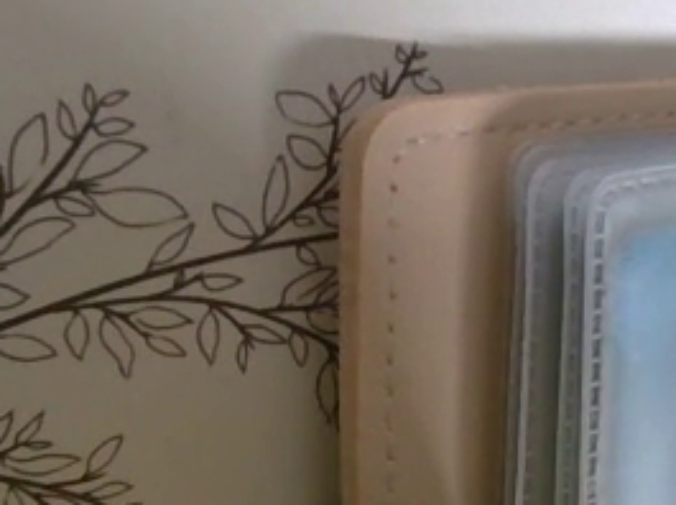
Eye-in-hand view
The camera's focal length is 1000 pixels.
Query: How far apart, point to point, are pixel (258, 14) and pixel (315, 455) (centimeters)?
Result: 3.9
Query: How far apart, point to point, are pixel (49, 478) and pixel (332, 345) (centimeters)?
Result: 2.6
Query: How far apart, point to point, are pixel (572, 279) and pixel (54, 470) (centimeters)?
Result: 4.6
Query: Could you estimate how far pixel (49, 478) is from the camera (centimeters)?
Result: 8.0
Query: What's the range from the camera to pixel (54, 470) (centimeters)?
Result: 8.0
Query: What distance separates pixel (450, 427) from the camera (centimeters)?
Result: 8.9
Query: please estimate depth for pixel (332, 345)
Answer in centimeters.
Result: 8.8
